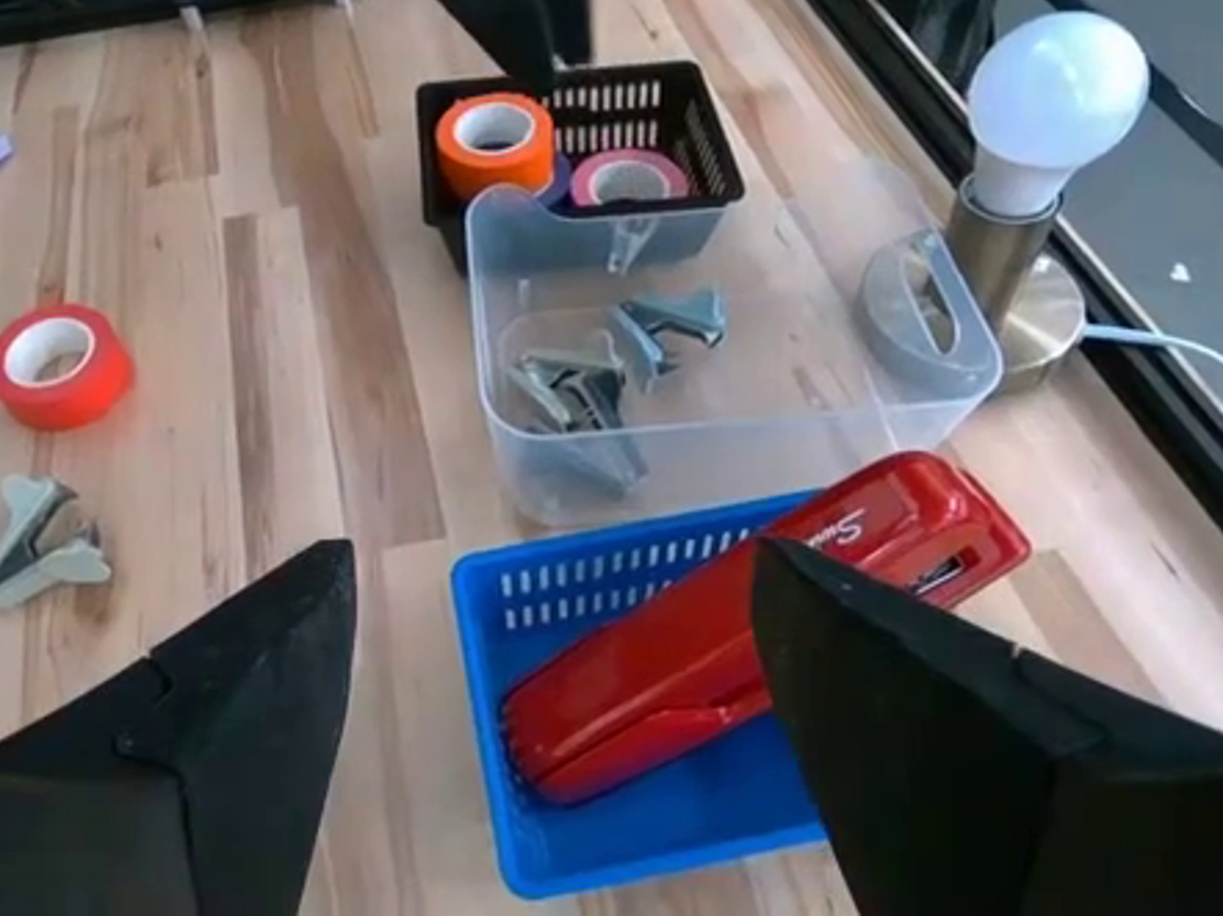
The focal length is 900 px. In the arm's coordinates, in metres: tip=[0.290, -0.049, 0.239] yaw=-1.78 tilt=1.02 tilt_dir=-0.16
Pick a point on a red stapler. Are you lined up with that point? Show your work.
Red stapler: at (651, 684)
Spot straight below the gripper: (567, 877)
Offset right in the picture: about 0.027 m
Offset up in the picture: about 0.051 m
Picture right, in the arm's axes = (cos(yaw), sin(yaw)) = (cos(-1.78), sin(-1.78)) = (-0.208, -0.978)
Picture up, in the arm's axes = (-sin(yaw), cos(yaw)) = (0.978, -0.208)
Move = offset right * picture right + offset up * picture up = 0.027 * (-0.208, -0.978) + 0.051 * (0.978, -0.208) = (0.044, -0.037) m
New position = tip + move = (0.290, -0.049) + (0.044, -0.037) = (0.334, -0.086) m
Length of the move = sqrt(0.044^2 + (-0.037)^2) = 0.057 m
Lined up (within 0.02 m)? 0.057 >= 0.02, so no
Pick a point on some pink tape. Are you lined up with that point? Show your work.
Pink tape: at (626, 172)
Spot straight below the gripper: (567, 877)
Offset right in the picture: about 0.049 m
Offset up in the picture: about 0.353 m
Picture right, in the arm's axes = (cos(yaw), sin(yaw)) = (cos(-1.78), sin(-1.78)) = (-0.208, -0.978)
Picture up, in the arm's axes = (-sin(yaw), cos(yaw)) = (0.978, -0.208)
Move = offset right * picture right + offset up * picture up = 0.049 * (-0.208, -0.978) + 0.353 * (0.978, -0.208) = (0.335, -0.121) m
New position = tip + move = (0.290, -0.049) + (0.335, -0.121) = (0.625, -0.170) m
Length of the move = sqrt(0.335^2 + (-0.121)^2) = 0.356 m
Lined up (within 0.02 m)? 0.356 >= 0.02, so no
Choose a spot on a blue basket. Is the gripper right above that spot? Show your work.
Blue basket: at (720, 806)
Spot straight below the gripper: (567, 877)
Offset right in the picture: about 0.055 m
Offset up in the picture: about 0.033 m
Picture right, in the arm's axes = (cos(yaw), sin(yaw)) = (cos(-1.78), sin(-1.78)) = (-0.208, -0.978)
Picture up, in the arm's axes = (-sin(yaw), cos(yaw)) = (0.978, -0.208)
Move = offset right * picture right + offset up * picture up = 0.055 * (-0.208, -0.978) + 0.033 * (0.978, -0.208) = (0.021, -0.061) m
New position = tip + move = (0.290, -0.049) + (0.021, -0.061) = (0.311, -0.110) m
Length of the move = sqrt(0.021^2 + (-0.061)^2) = 0.065 m
Lined up (within 0.02 m)? 0.065 >= 0.02, so no
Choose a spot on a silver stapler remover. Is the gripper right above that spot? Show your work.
Silver stapler remover: at (51, 543)
Spot straight below the gripper: (567, 877)
Offset right in the picture: about -0.219 m
Offset up in the picture: about 0.142 m
Picture right, in the arm's axes = (cos(yaw), sin(yaw)) = (cos(-1.78), sin(-1.78)) = (-0.208, -0.978)
Picture up, in the arm's axes = (-sin(yaw), cos(yaw)) = (0.978, -0.208)
Move = offset right * picture right + offset up * picture up = -0.219 * (-0.208, -0.978) + 0.142 * (0.978, -0.208) = (0.184, 0.185) m
New position = tip + move = (0.290, -0.049) + (0.184, 0.185) = (0.474, 0.136) m
Length of the move = sqrt(0.184^2 + 0.185^2) = 0.261 m
Lined up (within 0.02 m)? 0.261 >= 0.02, so no
